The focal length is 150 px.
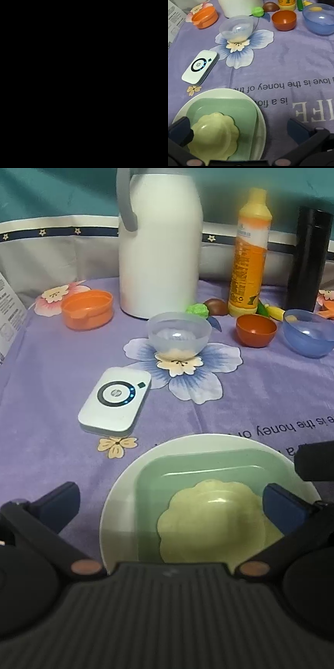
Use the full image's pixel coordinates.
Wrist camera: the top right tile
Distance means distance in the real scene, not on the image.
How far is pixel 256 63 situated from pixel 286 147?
0.185 meters

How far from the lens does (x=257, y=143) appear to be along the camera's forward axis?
0.215 metres

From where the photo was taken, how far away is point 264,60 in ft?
1.070

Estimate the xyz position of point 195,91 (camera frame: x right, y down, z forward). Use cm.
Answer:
(-12.2, 1.9, 31.9)

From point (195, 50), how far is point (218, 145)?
0.293m

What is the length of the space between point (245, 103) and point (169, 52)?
1.195ft

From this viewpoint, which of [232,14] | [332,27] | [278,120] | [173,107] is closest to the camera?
[278,120]

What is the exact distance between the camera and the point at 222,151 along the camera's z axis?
0.217m

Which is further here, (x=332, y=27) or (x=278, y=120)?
(x=332, y=27)

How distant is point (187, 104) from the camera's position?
283 mm

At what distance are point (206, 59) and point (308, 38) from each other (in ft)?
0.824

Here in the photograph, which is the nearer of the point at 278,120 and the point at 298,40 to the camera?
the point at 278,120

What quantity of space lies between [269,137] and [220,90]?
5.00 inches

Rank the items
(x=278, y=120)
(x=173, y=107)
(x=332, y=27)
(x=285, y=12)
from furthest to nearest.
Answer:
(x=285, y=12) → (x=173, y=107) → (x=332, y=27) → (x=278, y=120)

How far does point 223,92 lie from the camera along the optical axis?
0.279 metres

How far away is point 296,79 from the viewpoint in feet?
0.915

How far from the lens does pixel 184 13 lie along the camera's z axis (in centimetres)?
62.2

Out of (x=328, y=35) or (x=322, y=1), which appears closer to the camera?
(x=328, y=35)

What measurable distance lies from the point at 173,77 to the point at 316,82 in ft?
1.152

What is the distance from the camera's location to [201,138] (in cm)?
24.1

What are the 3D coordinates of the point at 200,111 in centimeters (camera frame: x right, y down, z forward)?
(-9.7, 5.6, 27.8)

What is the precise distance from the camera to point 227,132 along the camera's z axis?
0.777 ft

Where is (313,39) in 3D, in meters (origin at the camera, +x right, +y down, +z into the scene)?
(0.148, -0.101, 0.325)
